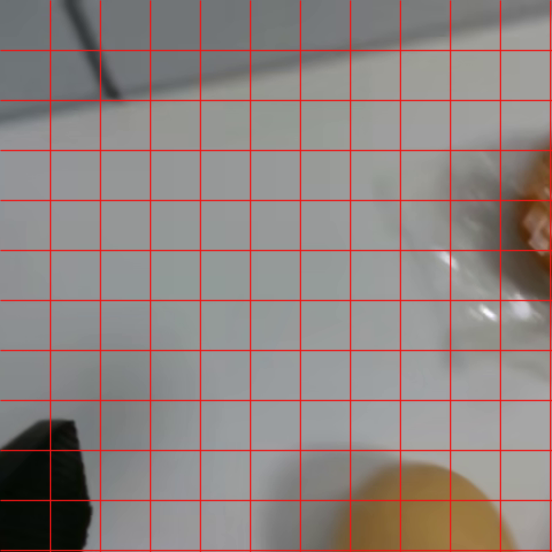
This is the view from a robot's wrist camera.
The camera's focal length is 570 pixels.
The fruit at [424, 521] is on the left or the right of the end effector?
right
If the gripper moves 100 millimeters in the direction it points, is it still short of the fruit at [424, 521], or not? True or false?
false
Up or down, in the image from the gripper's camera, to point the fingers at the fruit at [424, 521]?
down
